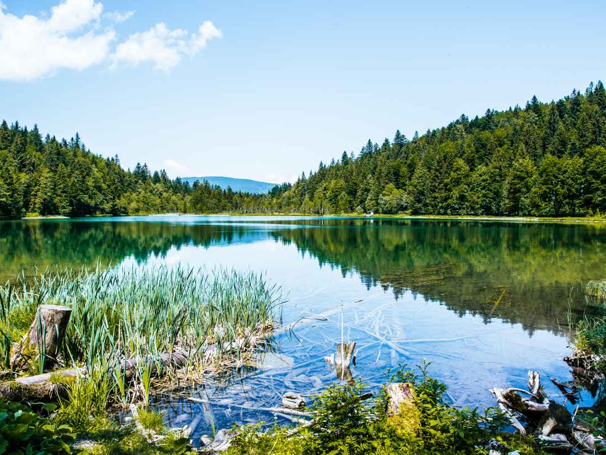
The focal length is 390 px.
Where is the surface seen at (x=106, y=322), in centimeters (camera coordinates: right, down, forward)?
(-338, 165, 671)

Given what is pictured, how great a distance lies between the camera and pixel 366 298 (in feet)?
49.1

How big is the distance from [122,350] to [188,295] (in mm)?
2165

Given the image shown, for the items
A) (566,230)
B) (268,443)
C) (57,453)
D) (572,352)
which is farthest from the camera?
(566,230)

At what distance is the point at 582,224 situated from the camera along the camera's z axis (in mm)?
64563

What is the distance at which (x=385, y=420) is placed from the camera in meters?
4.61

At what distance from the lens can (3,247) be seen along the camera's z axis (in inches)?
1179

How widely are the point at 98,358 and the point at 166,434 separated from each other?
1.75 metres

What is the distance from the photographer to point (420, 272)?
2113 centimetres

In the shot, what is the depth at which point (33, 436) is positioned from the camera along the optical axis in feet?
9.89

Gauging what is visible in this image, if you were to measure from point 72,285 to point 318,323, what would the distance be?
6.71 metres

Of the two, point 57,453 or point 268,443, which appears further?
point 268,443

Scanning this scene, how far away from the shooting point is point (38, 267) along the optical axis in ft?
67.9

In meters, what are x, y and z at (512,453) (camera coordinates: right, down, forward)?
(2.14, 2.30, 3.94)

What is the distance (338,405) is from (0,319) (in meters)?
6.20

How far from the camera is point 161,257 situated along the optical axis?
2559 centimetres

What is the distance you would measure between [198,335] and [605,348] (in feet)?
27.8

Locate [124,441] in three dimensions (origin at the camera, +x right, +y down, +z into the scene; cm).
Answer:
(-213, 255, 465)

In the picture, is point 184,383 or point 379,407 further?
point 184,383

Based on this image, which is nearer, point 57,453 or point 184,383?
point 57,453

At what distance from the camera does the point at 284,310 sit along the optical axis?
1349cm

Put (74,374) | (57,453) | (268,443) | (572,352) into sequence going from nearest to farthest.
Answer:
(57,453), (268,443), (74,374), (572,352)

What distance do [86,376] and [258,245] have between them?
94.0ft
